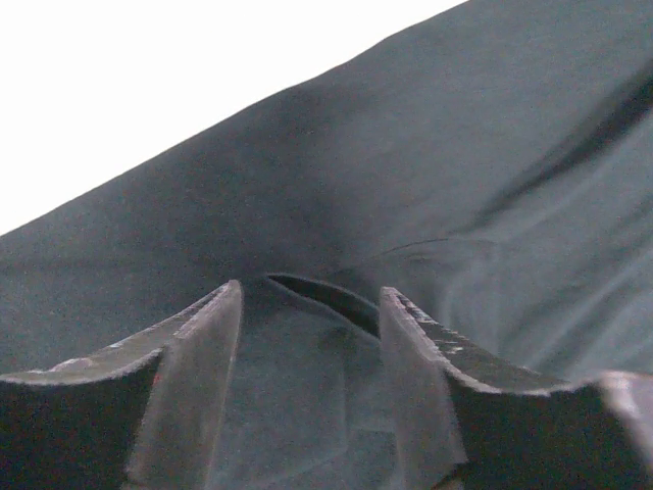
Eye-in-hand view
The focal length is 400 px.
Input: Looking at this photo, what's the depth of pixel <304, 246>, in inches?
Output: 7.3 in
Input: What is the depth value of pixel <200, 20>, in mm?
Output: 152 mm
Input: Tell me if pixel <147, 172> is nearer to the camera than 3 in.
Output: no
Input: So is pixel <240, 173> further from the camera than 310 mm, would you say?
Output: no
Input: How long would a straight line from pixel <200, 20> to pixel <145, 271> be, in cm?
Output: 10.2 cm
